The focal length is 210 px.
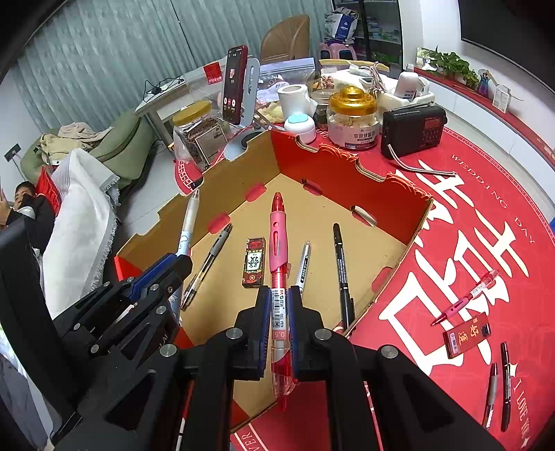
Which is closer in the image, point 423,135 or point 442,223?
point 442,223

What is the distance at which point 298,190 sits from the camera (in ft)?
1.071

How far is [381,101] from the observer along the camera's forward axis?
1.007 ft

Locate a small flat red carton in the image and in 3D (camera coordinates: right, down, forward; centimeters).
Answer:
[254, 262], at (-3.0, 3.1, 25.8)

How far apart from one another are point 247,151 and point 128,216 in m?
1.309

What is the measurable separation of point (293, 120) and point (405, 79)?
230mm

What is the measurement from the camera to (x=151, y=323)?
9.5 cm

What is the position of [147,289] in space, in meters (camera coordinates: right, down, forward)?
(-0.093, 0.037, 0.127)

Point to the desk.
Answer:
(468, 215)

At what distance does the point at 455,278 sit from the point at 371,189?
6.24 inches

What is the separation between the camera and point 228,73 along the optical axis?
0.321 metres

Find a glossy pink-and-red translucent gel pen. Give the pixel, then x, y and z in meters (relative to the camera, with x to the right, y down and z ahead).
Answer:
(278, 264), at (0.000, 0.016, 0.125)

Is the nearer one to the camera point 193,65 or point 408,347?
point 408,347

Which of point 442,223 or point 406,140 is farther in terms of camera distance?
point 406,140

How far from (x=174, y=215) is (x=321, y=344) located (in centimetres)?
25.5

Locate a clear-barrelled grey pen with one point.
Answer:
[207,264]

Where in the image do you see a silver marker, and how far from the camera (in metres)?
(302, 264), 0.245 metres

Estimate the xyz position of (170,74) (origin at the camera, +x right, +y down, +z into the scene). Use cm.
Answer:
(-101.3, -152.1, 136.4)

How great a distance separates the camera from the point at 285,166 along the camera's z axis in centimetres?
33.0

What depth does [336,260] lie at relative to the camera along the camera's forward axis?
0.246 m

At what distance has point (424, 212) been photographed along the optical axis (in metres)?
0.183

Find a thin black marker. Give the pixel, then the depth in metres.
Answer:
(342, 271), 0.230 metres

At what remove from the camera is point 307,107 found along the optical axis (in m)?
0.377
